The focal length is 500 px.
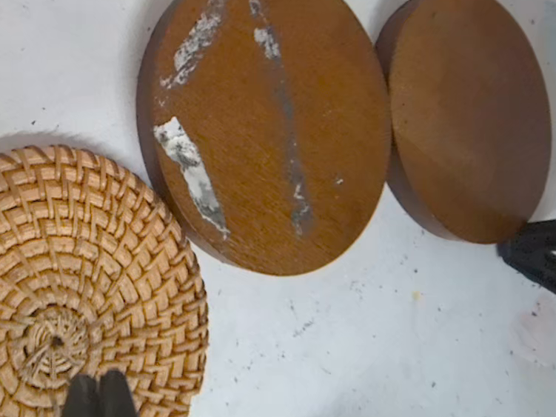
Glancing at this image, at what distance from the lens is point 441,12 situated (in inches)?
9.82

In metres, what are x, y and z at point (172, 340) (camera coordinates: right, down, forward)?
(-0.035, 0.040, 0.171)

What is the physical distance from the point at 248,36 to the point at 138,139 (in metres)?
0.053

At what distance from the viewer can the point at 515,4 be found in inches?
12.13

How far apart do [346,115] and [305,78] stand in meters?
0.023

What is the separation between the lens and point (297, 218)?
198 mm

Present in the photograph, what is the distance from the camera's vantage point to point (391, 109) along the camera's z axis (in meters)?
0.229

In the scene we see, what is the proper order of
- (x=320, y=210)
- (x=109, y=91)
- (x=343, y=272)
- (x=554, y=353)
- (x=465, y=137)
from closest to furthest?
(x=109, y=91)
(x=320, y=210)
(x=343, y=272)
(x=465, y=137)
(x=554, y=353)

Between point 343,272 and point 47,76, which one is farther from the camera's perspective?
point 343,272

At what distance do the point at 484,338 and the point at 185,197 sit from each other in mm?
176

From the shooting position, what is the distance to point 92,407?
0.082 metres

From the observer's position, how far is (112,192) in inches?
6.05

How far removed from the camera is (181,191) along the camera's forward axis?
16.6cm

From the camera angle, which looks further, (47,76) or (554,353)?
(554,353)

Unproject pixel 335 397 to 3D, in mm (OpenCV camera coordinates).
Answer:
(18, 67, 227)

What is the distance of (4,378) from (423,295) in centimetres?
18.4

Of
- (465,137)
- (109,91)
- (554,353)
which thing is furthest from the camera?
(554,353)

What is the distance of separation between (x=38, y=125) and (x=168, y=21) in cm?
5.5

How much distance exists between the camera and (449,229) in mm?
253

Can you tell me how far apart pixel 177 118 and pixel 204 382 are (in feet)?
0.286

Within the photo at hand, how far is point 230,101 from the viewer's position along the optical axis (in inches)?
6.95

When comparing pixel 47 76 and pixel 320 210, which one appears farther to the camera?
pixel 320 210

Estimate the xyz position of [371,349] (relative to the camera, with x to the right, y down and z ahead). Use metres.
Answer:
(0.033, 0.052, 0.240)
